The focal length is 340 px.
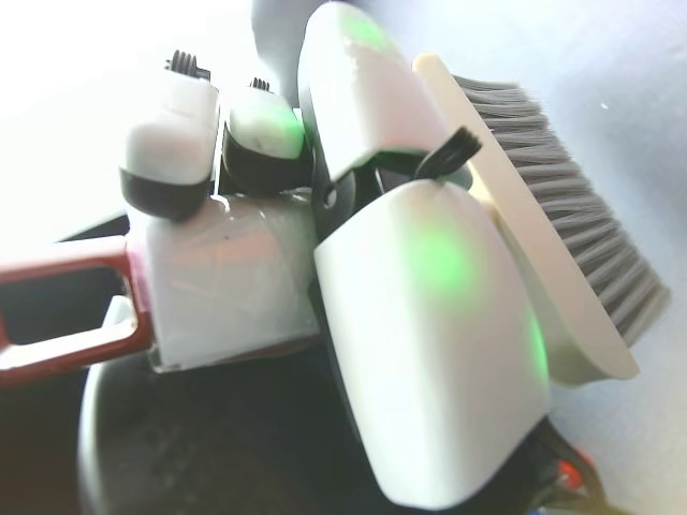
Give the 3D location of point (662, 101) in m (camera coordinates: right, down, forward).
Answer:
(0.158, -0.087, 0.159)

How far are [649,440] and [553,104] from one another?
277 mm

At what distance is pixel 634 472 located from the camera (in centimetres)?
29.6

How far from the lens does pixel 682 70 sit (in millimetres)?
146

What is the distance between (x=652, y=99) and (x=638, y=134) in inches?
0.75

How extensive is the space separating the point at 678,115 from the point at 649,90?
19 mm

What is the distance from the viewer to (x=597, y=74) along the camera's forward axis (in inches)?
7.04

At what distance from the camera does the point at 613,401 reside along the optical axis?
11.05 inches

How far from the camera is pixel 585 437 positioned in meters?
0.338

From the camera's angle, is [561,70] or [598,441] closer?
[561,70]

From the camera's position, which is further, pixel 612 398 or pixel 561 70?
pixel 612 398

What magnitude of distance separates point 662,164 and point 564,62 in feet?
0.263

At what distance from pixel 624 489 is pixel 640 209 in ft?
0.989

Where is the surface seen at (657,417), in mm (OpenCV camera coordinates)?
(240, 109, 247)

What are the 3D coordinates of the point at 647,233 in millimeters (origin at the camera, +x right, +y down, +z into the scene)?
(180, -26, 194)

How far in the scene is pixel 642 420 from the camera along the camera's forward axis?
26.2 centimetres

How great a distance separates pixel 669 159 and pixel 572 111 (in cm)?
6.0

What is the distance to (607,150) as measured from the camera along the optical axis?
19.4cm

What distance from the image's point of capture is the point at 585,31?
0.174m

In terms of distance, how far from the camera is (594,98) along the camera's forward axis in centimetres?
18.6
